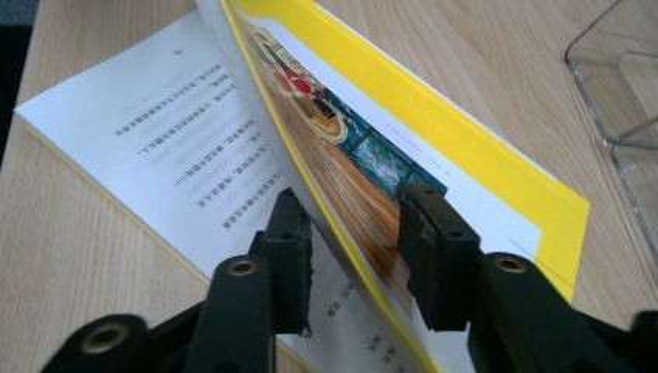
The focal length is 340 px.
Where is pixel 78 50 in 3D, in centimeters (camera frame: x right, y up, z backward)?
(-12.0, 6.5, -16.0)

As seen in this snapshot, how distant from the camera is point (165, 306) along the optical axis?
125 millimetres

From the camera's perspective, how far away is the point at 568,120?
0.216 m

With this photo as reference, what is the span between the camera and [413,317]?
0.096m

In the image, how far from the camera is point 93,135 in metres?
0.145

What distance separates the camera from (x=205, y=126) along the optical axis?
0.159 meters

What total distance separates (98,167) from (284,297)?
114 millimetres

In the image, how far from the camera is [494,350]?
64 millimetres

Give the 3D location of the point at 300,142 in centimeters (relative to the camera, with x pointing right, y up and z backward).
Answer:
(-1.0, 1.6, -12.6)

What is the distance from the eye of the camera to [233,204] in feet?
0.479

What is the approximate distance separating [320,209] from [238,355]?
57 millimetres

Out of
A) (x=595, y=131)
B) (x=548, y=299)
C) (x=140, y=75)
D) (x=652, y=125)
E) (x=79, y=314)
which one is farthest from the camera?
(x=595, y=131)

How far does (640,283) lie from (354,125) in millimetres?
171

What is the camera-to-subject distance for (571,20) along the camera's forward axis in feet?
0.862

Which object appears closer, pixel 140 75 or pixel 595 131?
pixel 140 75

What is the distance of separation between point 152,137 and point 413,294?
0.129 metres

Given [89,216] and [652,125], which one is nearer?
[89,216]

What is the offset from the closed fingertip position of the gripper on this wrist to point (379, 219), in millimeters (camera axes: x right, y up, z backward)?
(9, -5, -6)

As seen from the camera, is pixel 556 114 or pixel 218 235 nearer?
pixel 218 235

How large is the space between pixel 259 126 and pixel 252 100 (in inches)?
0.47

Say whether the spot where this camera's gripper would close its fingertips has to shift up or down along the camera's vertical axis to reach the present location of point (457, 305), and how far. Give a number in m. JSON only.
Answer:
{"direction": "down", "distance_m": 0.020}

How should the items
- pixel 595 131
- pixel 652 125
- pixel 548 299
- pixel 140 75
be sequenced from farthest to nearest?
pixel 595 131, pixel 652 125, pixel 140 75, pixel 548 299

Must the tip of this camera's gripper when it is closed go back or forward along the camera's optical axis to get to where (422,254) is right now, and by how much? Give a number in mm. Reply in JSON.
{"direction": "back", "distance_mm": 31}

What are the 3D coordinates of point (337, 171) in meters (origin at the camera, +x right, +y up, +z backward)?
(0.003, 0.005, -0.127)

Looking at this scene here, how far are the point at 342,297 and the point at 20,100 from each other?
16.1 centimetres

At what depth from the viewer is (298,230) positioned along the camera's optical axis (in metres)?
0.079

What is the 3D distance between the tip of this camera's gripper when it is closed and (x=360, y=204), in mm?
7
